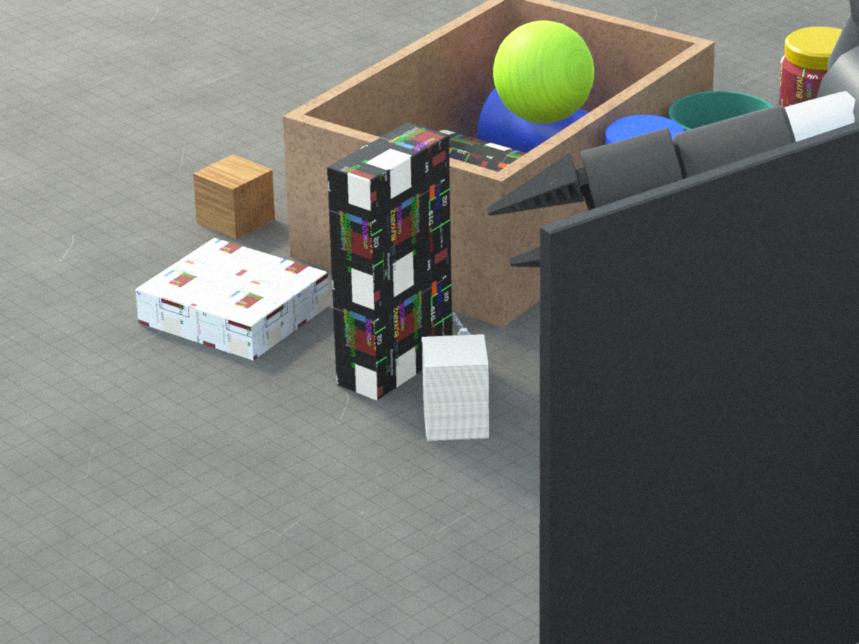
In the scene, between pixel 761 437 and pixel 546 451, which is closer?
pixel 546 451

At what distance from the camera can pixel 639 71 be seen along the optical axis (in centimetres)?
208.0

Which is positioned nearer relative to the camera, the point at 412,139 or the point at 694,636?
the point at 694,636

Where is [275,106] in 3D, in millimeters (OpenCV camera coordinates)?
(-134, -188, 2234)

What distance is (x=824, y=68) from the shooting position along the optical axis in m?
2.019

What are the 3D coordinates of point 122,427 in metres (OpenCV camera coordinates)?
(-0.213, 0.073, 1.774)

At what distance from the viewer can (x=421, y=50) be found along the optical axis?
6.692ft

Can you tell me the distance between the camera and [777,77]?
2266 millimetres

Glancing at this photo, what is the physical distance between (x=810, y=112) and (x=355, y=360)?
0.366 metres

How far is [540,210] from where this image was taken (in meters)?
1.884

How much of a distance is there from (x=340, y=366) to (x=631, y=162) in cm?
28.7

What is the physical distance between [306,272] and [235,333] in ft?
0.282

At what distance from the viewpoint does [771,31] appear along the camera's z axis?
2.356 m

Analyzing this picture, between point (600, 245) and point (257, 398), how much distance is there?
0.680 metres

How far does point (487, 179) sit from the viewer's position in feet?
6.017

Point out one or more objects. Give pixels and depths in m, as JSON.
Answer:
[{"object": "cube", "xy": [234, 196], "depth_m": 1.999}]

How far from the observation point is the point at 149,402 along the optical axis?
1.803 metres

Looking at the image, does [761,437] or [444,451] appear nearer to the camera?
[761,437]
